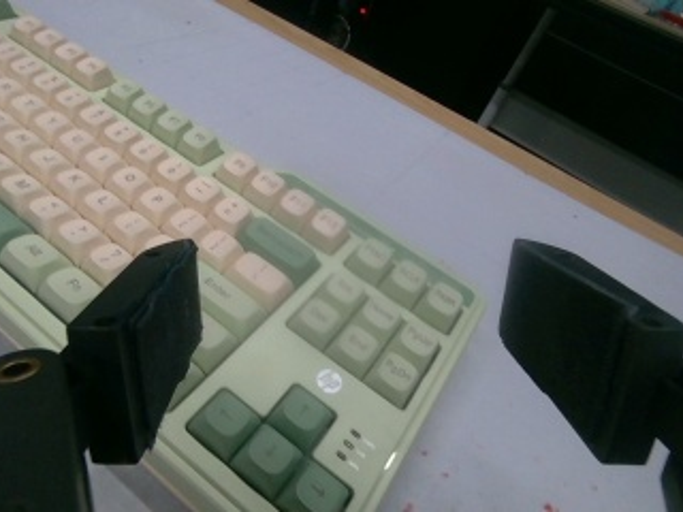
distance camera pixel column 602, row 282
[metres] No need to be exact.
0.08 metres
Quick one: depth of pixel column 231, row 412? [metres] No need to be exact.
0.15 metres
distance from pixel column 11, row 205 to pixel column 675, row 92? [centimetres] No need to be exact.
163 centimetres
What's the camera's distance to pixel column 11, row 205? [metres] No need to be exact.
0.19 metres
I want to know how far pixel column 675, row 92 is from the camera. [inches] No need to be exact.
53 inches
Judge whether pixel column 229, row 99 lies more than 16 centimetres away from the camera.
Yep
